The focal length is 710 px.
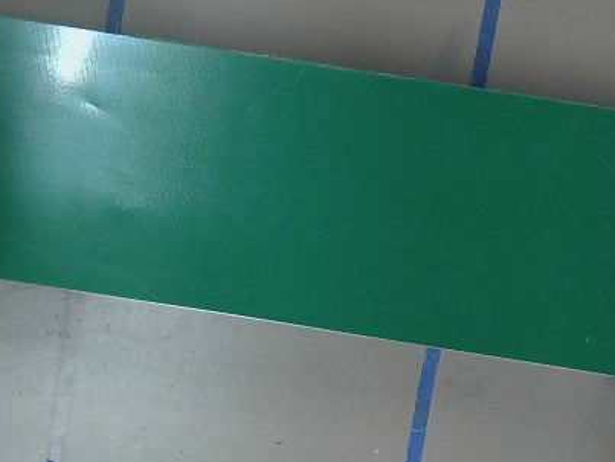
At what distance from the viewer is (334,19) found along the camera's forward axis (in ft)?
1.520

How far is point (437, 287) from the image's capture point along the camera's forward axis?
400 mm

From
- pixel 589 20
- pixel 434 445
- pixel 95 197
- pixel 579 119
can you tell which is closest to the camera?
pixel 579 119

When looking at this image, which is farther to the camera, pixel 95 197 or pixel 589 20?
pixel 589 20

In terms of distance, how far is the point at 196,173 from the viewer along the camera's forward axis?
40.6 centimetres

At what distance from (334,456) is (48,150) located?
0.895 feet

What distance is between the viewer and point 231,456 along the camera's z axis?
19.39 inches

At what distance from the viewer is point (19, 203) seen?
0.416m

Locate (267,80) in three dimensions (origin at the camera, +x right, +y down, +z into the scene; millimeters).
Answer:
(-22, -84, 399)

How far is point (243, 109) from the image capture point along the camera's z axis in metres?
0.401

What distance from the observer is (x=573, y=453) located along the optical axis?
0.475 meters

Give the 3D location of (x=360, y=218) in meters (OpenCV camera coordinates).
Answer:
(0.030, -0.007, 0.400)

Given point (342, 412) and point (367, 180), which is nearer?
point (367, 180)

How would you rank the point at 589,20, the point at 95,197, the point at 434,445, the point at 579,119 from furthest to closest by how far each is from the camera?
the point at 434,445, the point at 589,20, the point at 95,197, the point at 579,119

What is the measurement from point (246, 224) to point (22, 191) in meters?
0.131

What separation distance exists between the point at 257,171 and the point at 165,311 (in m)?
0.140

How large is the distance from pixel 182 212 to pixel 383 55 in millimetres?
169

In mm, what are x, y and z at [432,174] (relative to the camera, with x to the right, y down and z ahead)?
(70, -32, 395)

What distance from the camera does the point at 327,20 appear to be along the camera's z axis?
46.4cm

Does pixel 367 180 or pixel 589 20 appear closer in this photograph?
pixel 367 180

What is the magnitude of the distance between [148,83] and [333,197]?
122mm

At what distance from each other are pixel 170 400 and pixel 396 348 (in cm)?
16.0

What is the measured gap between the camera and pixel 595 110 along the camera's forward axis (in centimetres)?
38.5
